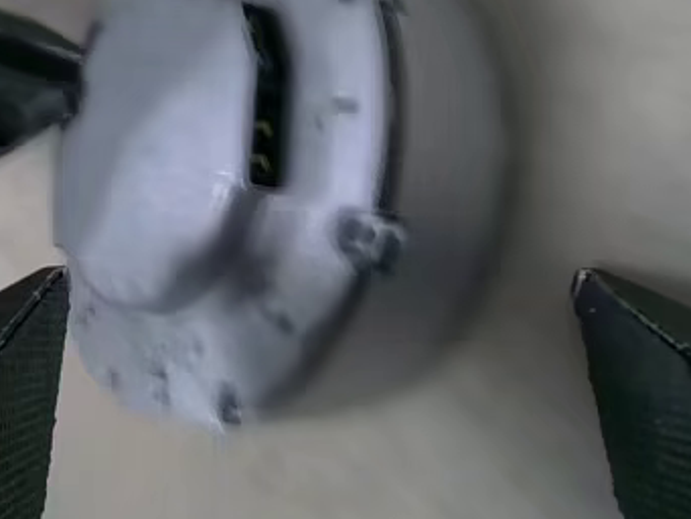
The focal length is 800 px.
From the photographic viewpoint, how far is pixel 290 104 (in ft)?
0.34

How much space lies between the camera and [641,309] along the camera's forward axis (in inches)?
3.56

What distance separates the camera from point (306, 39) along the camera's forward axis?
103 millimetres

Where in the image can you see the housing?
(444, 157)

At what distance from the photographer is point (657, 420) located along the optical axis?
0.285 feet

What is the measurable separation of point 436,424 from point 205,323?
4.0 cm

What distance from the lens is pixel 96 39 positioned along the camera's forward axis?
0.14 m

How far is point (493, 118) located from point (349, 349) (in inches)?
1.57

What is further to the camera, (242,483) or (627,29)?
(242,483)

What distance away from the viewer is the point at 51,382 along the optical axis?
0.09 m

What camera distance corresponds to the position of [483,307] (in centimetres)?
12.3

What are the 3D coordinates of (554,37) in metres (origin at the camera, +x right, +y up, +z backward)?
(0.030, 0.033, -0.119)

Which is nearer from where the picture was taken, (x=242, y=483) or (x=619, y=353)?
(x=619, y=353)

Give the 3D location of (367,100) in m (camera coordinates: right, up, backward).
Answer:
(0.003, 0.019, -0.096)

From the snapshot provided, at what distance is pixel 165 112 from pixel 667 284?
0.07 m

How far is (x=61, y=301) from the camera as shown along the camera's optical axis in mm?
91

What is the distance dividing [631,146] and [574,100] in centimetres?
1.1

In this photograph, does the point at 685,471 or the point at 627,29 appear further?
the point at 627,29
